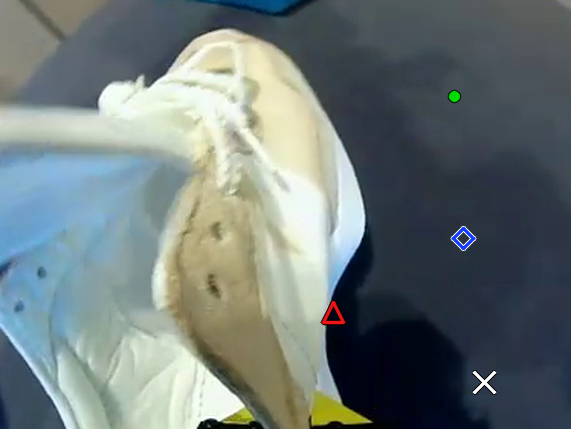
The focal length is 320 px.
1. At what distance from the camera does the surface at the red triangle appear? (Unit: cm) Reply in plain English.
Approximately 18.8 centimeters.
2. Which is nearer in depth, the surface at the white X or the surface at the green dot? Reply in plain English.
Going with the surface at the white X.
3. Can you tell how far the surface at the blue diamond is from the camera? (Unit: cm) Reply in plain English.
I'd say 18.4 centimeters.
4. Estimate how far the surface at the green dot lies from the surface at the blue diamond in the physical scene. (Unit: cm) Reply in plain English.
About 12.4 centimeters, straight-line.
